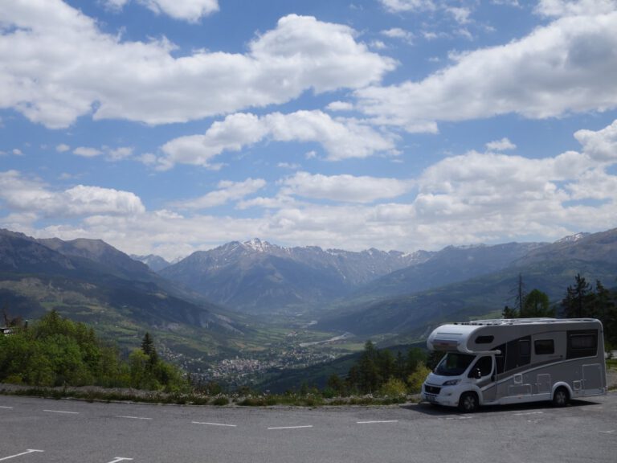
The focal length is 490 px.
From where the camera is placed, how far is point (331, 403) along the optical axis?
26531 mm

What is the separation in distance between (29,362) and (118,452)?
3745 centimetres

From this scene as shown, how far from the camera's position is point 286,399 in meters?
27.0

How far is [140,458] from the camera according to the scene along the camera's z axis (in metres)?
15.6

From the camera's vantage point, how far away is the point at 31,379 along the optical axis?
38.8m

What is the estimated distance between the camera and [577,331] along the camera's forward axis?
88.7ft

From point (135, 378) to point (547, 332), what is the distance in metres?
65.2

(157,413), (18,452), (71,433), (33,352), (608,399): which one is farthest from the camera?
(33,352)

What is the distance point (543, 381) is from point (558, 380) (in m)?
1.13

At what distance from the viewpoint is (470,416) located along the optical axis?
76.7 ft

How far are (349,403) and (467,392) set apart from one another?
6.25m

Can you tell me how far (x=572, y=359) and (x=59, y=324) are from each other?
237 feet

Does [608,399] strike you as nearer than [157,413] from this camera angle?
No

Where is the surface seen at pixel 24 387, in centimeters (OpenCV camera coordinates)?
(-1775, 976, 3077)

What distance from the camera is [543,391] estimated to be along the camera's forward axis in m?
25.8

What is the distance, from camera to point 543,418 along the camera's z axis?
2303 centimetres

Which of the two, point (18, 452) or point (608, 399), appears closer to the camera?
point (18, 452)

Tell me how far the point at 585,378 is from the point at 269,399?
17.4m

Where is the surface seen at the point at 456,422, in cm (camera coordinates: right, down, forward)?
(665, 856, 2208)

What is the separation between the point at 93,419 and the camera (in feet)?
73.0

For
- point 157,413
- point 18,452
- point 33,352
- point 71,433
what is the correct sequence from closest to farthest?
point 18,452
point 71,433
point 157,413
point 33,352

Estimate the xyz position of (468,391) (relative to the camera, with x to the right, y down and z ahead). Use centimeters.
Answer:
(800, 800, 2456)

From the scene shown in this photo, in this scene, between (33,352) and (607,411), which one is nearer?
(607,411)
